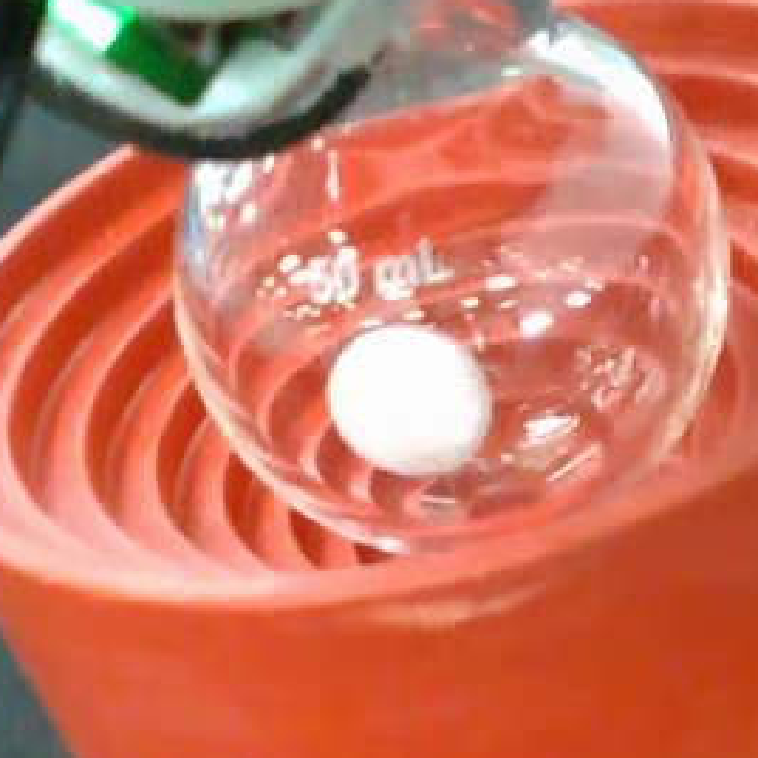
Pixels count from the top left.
Measure the width of the small white bead from the image. Report lengths in mm. Answer in JSON.
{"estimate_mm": 13}
Please report the distance between the lens and the small white bead. Report lengths in mm. Answer in JSON.
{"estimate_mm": 138}
